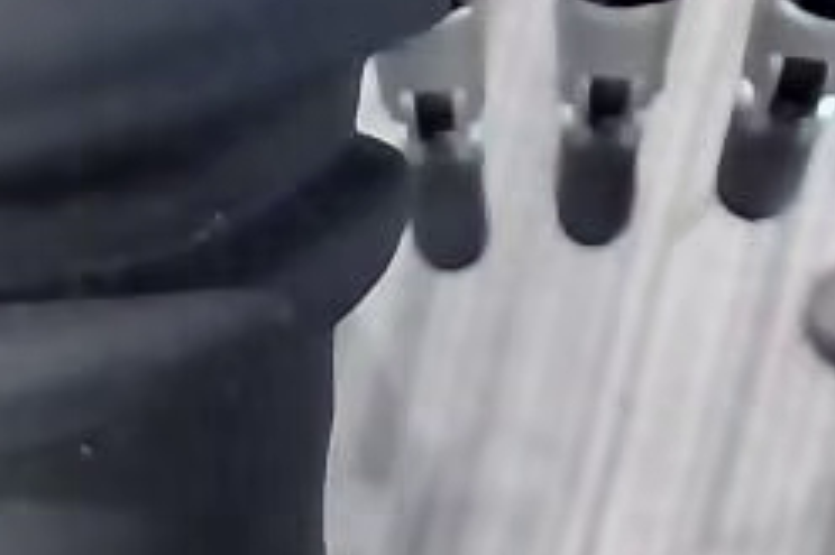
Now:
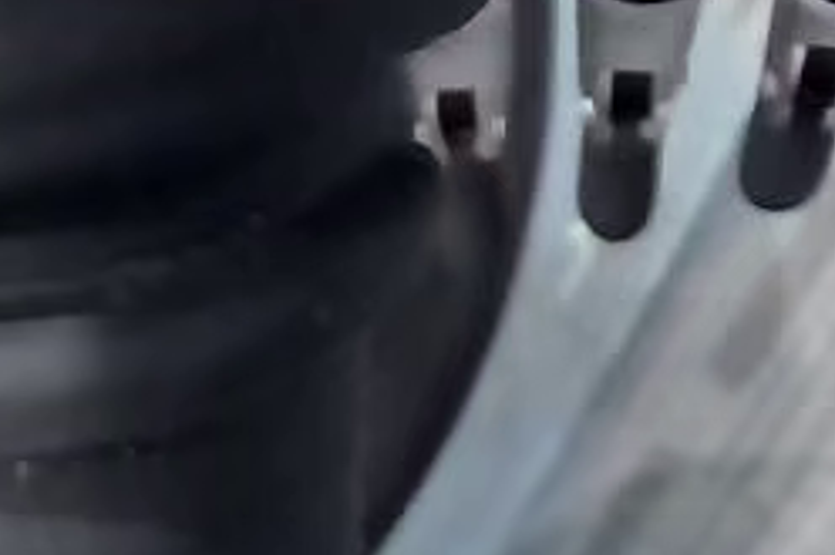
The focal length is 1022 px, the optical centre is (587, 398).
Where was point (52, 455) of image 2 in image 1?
on the gripper
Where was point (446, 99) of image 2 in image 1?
on the gripper
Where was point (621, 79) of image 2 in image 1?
on the gripper
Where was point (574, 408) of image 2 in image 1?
hidden
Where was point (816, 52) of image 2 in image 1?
on the gripper
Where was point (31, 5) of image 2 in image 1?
on the gripper
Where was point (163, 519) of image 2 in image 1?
on the gripper
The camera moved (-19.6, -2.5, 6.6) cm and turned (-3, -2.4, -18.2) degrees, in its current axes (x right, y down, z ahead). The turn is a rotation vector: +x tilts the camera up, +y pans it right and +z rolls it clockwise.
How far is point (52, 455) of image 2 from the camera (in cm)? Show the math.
In image 1: it moves with the camera, so can't triangulate
Depth ~ 5.5 cm
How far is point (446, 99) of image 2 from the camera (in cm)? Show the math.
In image 1: it moves with the camera, so can't triangulate
Depth ~ 14.4 cm
